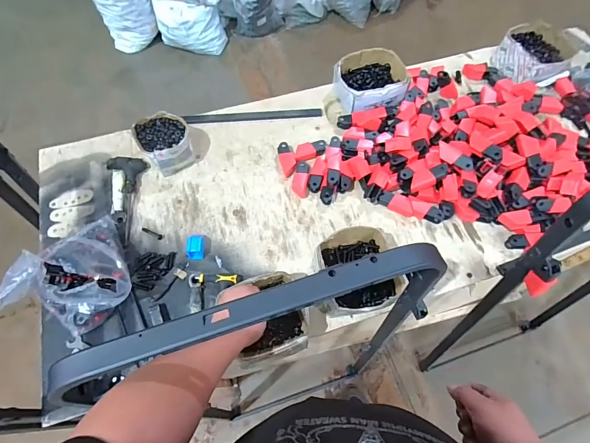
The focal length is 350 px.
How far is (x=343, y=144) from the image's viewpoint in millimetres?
853

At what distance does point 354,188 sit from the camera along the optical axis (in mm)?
811

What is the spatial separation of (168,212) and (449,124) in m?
0.699

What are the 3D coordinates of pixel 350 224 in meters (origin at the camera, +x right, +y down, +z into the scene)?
(0.123, 0.006, 0.765)

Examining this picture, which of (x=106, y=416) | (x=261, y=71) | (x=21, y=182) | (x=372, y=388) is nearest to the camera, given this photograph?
(x=106, y=416)

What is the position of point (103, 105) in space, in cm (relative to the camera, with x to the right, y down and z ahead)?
(-103.3, -62.7, 187.4)

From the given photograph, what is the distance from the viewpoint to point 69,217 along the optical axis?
761mm

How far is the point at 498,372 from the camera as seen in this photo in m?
1.316

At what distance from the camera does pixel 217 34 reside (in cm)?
217.0

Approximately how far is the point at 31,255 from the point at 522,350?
156.4 cm

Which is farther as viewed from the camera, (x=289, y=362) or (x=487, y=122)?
(x=289, y=362)

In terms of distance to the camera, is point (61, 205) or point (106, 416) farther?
point (61, 205)

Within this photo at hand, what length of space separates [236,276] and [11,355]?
1.200 meters

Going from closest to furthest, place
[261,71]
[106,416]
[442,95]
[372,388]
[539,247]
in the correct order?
[106,416]
[539,247]
[442,95]
[372,388]
[261,71]

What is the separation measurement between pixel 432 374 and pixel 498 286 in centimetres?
71.7

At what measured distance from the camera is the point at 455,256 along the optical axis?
2.415ft

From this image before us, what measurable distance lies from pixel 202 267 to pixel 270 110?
0.452m

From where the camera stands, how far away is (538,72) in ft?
3.111

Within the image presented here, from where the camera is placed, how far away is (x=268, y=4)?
2.203m

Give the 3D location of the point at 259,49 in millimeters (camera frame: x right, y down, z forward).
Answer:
(-231, -1129, 2280)

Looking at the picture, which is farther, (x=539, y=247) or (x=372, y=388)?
(x=372, y=388)

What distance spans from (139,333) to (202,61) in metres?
2.196

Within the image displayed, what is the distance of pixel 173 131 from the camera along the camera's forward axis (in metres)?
0.795
